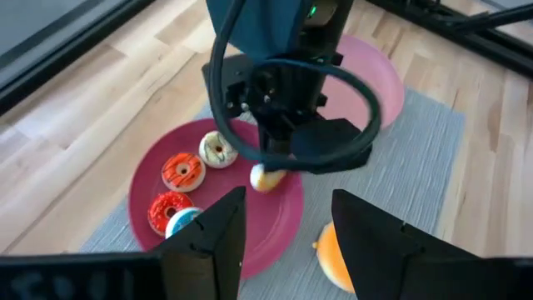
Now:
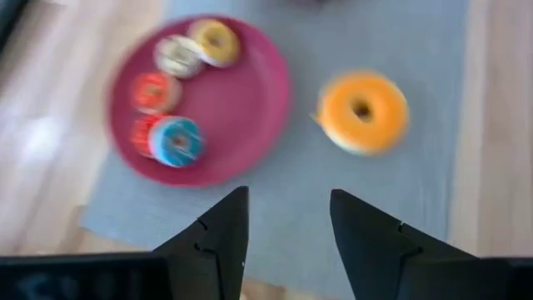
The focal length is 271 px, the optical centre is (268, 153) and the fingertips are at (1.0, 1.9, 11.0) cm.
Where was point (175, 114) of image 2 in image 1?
[192, 199]
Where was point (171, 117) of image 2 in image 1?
[188, 202]
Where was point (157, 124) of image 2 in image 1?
[177, 206]
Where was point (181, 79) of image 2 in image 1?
[207, 166]
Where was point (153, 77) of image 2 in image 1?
[187, 157]
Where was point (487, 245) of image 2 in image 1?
out of view
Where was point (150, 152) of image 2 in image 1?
[162, 230]
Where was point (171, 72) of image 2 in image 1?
[204, 158]
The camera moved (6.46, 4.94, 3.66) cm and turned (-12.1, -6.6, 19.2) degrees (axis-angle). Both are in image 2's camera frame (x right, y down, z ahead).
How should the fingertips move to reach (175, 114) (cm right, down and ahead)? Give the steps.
Same point in image 1: (192, 199)
Lens distortion: small
Corrected for the turn = (192, 199) rotated by (12.1, 6.6, -19.2) degrees = (235, 158)
Shift in x = 235 - 175 = 60 px
Pixels from centre = 235 - 268 = -33 px
Depth = (focal length * move right - pixels from centre * move ahead) / shift = (271 * 6.46 - (-33) * 3.66) / 60 = (1750.66 - (-120.78)) / 60 = 1871.44 / 60 = 31.2 cm
Right of the camera = (x - centre x) * depth / focal length = (175 - 268) * 31.2 / 271 = -10.7 cm
Down from the camera = (y - centre y) * depth / focal length = (114 - 153) * 31.2 / 271 = -4.5 cm
From the fingertips = (right, down, depth) - fingertips = (-10.7, -4.5, 31.2) - (1.0, 1.9, 11.0) = (-11.7, -6.4, 20.2) cm
Between the fingers? no
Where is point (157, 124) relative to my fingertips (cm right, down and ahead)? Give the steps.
Same point in image 1: (177, 206)
Lens distortion: small
Corrected for the turn = (177, 206) rotated by (12.1, 6.6, -19.2) degrees = (224, 169)
Shift in x = 224 - 157 = 67 px
Pixels from centre = 224 - 268 = -44 px
Depth = (focal length * move right - pixels from centre * move ahead) / shift = (271 * 6.46 - (-44) * 3.66) / 67 = (1750.66 - (-161.04)) / 67 = 1911.7 / 67 = 28.5 cm
Right of the camera = (x - centre x) * depth / focal length = (157 - 268) * 28.5 / 271 = -11.7 cm
Down from the camera = (y - centre y) * depth / focal length = (124 - 153) * 28.5 / 271 = -3.0 cm
From the fingertips = (right, down, depth) - fingertips = (-11.7, -3.0, 28.5) - (1.0, 1.9, 11.0) = (-12.7, -4.9, 17.5) cm
Between the fingers? no
